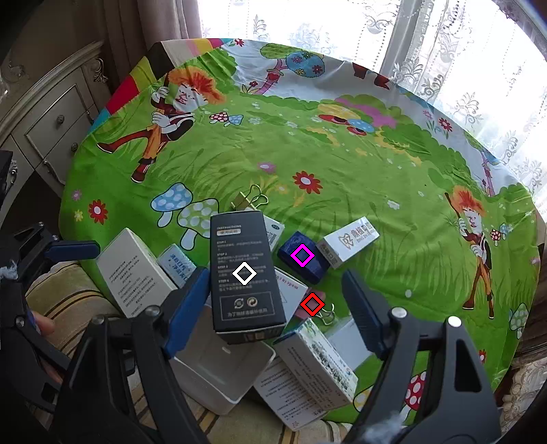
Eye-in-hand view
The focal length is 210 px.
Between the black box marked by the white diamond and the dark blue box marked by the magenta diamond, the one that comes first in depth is the black box.
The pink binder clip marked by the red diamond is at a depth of 187 millimeters.
